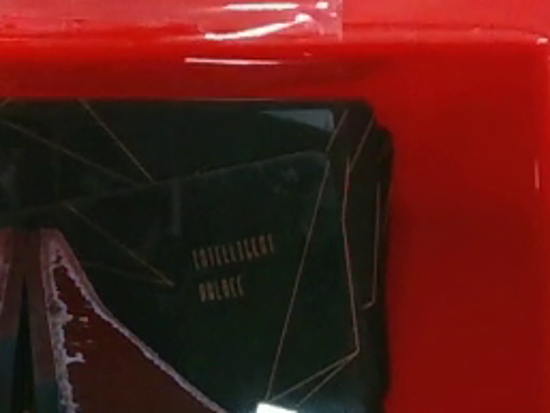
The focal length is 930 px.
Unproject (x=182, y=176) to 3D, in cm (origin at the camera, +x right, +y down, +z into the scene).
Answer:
(-1.7, -0.5, 16.6)

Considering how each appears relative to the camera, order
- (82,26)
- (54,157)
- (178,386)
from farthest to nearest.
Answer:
(54,157)
(82,26)
(178,386)

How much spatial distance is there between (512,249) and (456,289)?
0.81 inches

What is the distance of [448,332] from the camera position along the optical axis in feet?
0.520

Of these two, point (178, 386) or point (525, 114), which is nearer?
point (178, 386)

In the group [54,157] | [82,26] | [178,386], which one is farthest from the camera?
[54,157]

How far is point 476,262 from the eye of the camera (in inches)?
5.83

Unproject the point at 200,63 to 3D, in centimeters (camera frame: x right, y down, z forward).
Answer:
(-1.1, -2.1, 13.5)

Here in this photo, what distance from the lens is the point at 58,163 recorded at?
0.162 metres

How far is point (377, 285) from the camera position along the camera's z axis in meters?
0.174

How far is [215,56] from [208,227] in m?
0.050

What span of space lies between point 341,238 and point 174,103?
38 millimetres

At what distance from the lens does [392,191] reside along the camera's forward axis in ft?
0.572

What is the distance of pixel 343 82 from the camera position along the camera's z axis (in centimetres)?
16.0

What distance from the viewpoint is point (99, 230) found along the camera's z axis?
16.4 cm

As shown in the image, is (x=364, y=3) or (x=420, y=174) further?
(x=420, y=174)

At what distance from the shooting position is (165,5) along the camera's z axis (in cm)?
11.6

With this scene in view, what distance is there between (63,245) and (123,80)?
0.103ft

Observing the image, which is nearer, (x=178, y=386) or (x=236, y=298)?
(x=178, y=386)

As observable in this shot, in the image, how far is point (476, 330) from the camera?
0.492 ft

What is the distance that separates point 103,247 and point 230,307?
0.025 meters

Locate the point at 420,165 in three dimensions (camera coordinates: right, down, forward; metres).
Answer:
(0.023, -0.007, 0.164)
